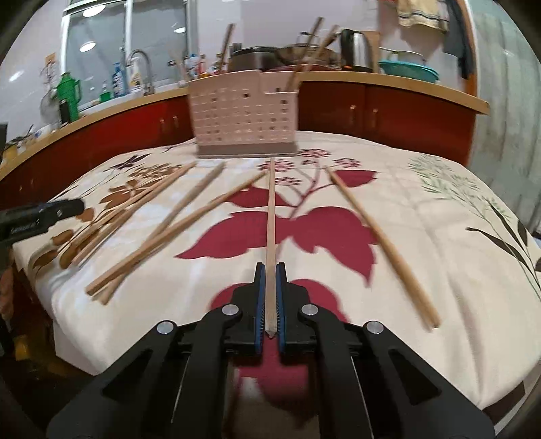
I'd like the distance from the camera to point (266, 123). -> 0.304 m
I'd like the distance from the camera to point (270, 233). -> 0.162 m
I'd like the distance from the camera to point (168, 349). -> 0.050 m
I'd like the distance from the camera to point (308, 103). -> 0.707 m
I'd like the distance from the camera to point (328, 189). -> 0.228 m
